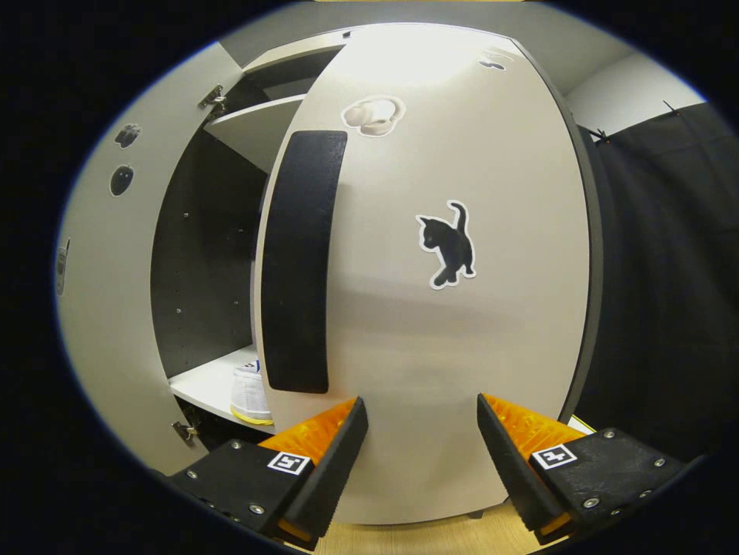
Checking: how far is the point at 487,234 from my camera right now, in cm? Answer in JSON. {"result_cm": 14.5}
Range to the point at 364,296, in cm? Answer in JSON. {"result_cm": 14.8}
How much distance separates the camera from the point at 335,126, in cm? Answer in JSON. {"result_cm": 15.2}
